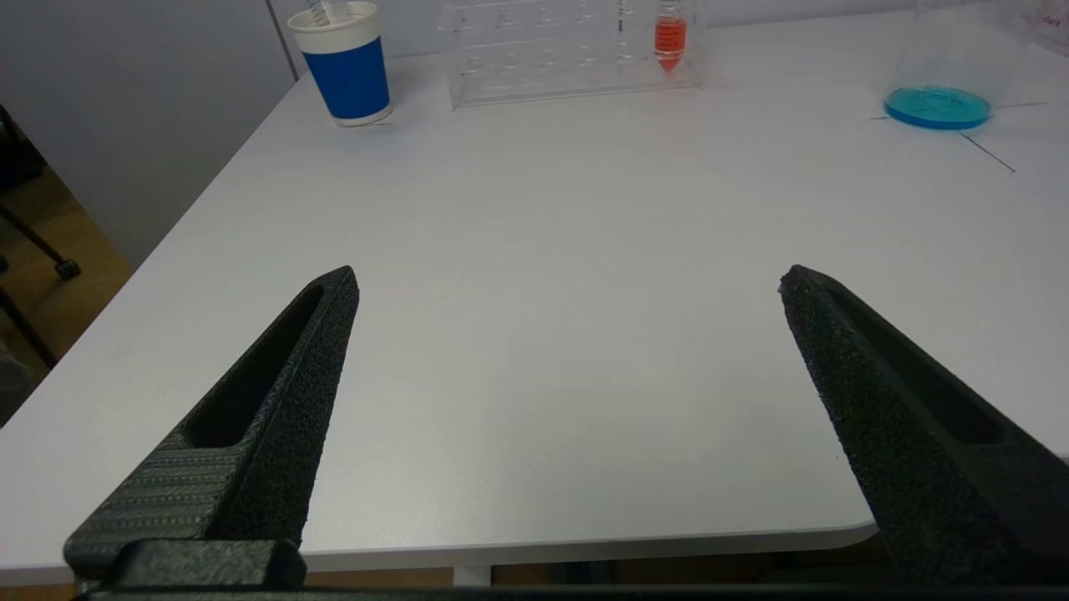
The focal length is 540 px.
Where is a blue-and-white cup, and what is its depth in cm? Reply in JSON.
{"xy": [339, 42], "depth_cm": 45.8}
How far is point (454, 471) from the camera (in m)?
0.232
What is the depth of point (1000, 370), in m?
0.244
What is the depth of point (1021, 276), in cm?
28.7
